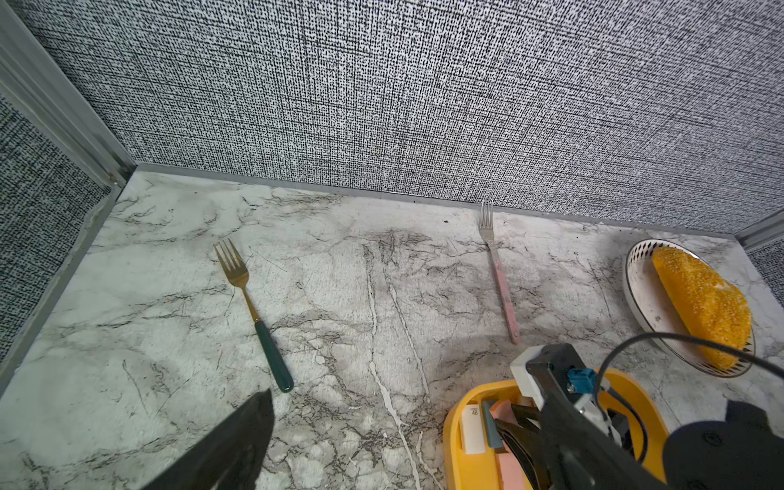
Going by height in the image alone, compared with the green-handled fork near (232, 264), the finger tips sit lower.
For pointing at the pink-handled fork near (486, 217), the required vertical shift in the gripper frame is down.
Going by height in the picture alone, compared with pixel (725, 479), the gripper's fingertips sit higher.
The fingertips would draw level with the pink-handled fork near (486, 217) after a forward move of 36.5 centimeters.
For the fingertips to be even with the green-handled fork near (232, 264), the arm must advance 23.6 centimeters.
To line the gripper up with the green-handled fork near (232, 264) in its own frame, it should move 21.0 centimeters left and 8.3 centimeters down.
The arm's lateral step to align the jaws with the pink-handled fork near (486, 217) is 14.2 centimeters right.
